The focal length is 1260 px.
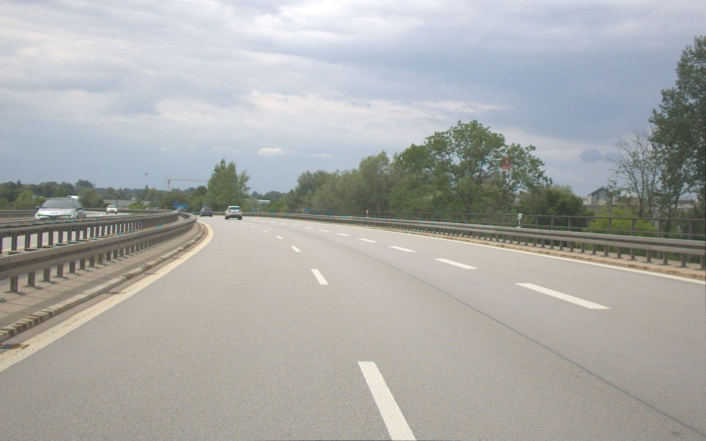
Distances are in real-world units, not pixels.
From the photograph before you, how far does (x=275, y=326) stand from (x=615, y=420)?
711cm

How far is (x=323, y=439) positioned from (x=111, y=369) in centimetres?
390

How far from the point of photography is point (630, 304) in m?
19.3

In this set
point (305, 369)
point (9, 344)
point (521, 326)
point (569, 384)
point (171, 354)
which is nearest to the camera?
point (569, 384)

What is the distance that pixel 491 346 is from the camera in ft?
44.7

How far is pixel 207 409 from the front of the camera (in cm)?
933

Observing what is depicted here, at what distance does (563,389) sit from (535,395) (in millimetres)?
326

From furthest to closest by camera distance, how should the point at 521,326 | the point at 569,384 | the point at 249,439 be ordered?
the point at 521,326, the point at 569,384, the point at 249,439

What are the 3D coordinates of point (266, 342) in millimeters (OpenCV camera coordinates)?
(-922, 1379, 13846)

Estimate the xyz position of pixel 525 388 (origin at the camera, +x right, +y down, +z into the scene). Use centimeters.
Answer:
(146, 144, 1056)

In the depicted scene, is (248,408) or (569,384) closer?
(248,408)

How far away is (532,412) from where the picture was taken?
9349 mm

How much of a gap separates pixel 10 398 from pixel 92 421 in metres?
1.29

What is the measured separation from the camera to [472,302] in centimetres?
1984

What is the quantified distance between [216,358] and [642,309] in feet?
26.4

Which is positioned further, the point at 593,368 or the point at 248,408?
the point at 593,368

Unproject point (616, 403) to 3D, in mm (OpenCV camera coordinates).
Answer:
(2071, 1454, 9834)

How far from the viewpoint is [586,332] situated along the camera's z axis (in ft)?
49.8

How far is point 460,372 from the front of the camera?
37.8 feet

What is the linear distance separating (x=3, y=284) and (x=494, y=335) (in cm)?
678

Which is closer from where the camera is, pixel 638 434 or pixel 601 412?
pixel 638 434

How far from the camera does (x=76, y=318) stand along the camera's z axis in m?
16.5

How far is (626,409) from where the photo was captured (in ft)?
31.3
